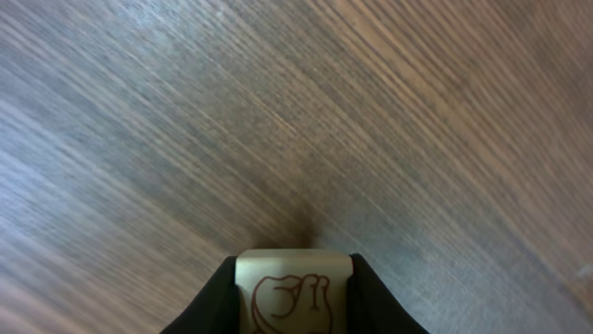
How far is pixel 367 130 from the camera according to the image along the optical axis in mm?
110

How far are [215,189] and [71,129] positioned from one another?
49mm

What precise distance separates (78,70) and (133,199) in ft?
0.14

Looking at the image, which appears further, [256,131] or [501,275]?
[501,275]

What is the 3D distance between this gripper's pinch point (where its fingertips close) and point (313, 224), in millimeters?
22

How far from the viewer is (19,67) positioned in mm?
91

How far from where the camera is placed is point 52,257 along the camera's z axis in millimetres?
99

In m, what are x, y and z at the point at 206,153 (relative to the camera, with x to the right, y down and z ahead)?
(-0.031, -0.005, 0.102)

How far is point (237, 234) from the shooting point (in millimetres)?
107

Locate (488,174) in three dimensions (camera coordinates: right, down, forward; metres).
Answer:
(0.077, 0.003, 0.120)

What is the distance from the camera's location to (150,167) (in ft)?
0.33

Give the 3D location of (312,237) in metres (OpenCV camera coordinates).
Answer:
(0.006, 0.026, 0.112)

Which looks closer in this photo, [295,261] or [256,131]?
[295,261]

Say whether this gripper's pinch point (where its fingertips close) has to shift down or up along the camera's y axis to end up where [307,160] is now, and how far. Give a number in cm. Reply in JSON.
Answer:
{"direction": "up", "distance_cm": 3.6}

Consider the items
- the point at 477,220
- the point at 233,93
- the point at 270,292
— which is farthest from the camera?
the point at 477,220

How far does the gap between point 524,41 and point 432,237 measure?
84 mm

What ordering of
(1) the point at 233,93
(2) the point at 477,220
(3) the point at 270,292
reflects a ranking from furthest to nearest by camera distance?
(2) the point at 477,220 > (1) the point at 233,93 > (3) the point at 270,292

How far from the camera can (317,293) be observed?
80mm

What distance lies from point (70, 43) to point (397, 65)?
107 mm

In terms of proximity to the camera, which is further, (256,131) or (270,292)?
(256,131)

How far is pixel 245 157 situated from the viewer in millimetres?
104

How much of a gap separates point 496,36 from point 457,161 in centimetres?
4.9

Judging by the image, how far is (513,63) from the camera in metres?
0.12

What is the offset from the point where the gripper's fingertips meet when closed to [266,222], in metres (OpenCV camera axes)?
(-0.010, -0.014, 0.013)

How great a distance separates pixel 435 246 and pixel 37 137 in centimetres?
14.6

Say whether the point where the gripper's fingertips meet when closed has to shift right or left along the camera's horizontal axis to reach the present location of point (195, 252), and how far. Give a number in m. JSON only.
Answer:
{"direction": "left", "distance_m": 0.035}

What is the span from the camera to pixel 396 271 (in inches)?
4.69
